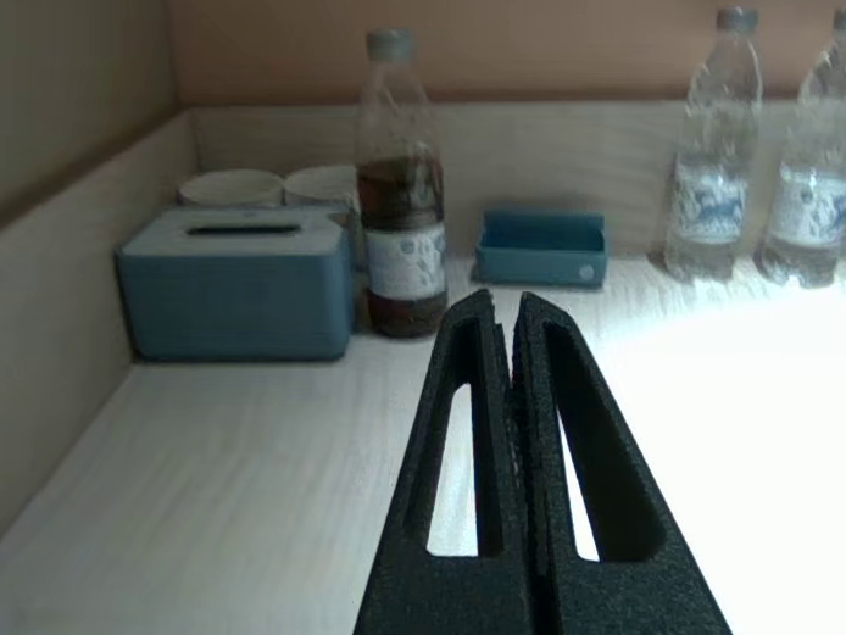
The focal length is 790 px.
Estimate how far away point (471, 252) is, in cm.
78.0
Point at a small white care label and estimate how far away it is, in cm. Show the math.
Position in the image: (407, 277)
Opposite edges: (367, 266), (442, 260)
Apparent size = sqrt((442 - 367)^2 + (266 - 260)^2) = 75 px
Real size: about 5.8 cm
Depth = focal length * real size / apparent size = 790 * 5.8 / 75 = 61.1 cm
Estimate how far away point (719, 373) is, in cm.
58.0
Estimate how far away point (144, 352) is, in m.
0.61
